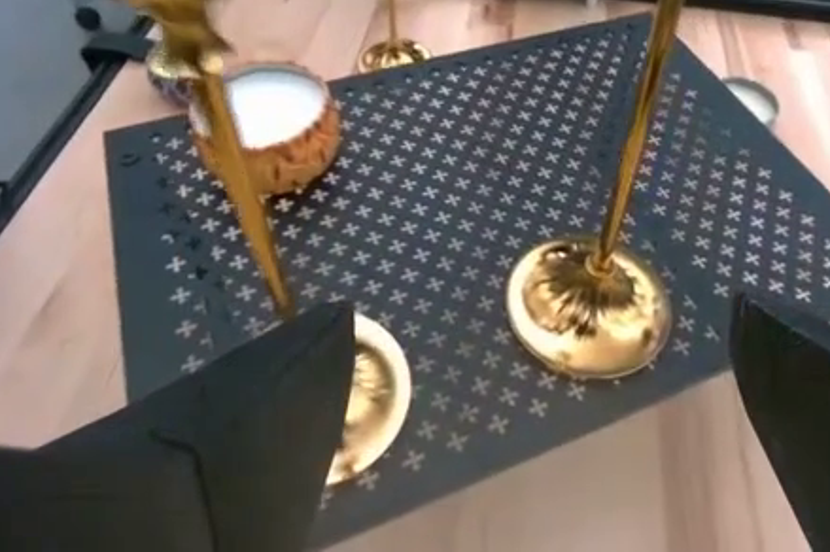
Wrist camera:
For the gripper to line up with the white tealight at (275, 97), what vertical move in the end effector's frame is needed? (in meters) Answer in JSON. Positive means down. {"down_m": -0.010}
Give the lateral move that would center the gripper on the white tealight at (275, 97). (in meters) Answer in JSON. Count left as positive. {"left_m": 0.106}
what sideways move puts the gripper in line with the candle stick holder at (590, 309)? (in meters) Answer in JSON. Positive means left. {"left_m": -0.028}
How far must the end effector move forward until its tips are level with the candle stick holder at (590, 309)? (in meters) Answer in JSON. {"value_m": 0.111}
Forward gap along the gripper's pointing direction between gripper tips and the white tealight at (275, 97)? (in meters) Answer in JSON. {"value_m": 0.175}
